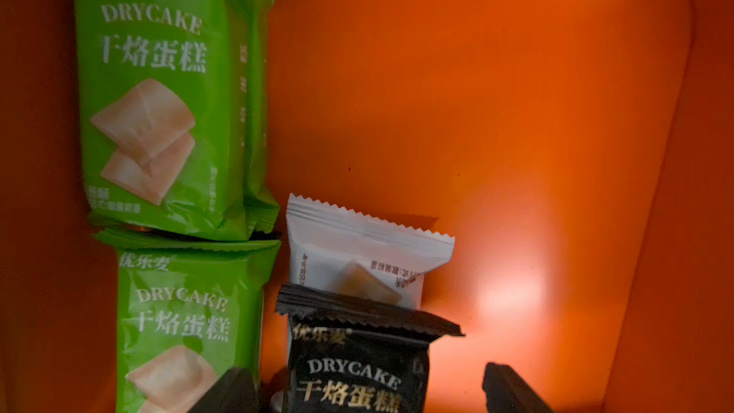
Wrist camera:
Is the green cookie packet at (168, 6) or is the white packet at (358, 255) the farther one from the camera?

the white packet

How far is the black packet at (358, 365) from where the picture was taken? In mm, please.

98 mm

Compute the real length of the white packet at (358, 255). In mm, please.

46 mm

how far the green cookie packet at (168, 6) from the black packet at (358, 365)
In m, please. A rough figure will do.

0.10 m

